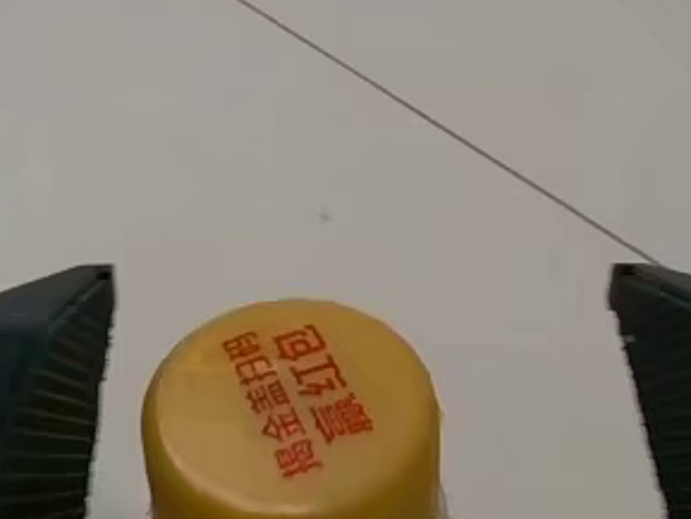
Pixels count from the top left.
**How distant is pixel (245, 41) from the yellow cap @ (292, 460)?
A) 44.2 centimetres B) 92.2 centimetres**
A

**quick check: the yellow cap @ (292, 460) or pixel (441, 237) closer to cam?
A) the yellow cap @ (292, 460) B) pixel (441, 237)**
A

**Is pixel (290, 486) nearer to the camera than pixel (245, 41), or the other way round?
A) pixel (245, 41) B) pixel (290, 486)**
B

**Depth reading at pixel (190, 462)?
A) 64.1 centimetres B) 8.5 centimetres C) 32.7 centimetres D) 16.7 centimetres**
B

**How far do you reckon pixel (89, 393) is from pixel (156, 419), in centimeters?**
0.9 centimetres.

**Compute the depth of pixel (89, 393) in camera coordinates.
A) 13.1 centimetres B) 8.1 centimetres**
B

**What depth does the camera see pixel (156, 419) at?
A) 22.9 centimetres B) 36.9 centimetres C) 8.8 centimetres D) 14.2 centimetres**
C

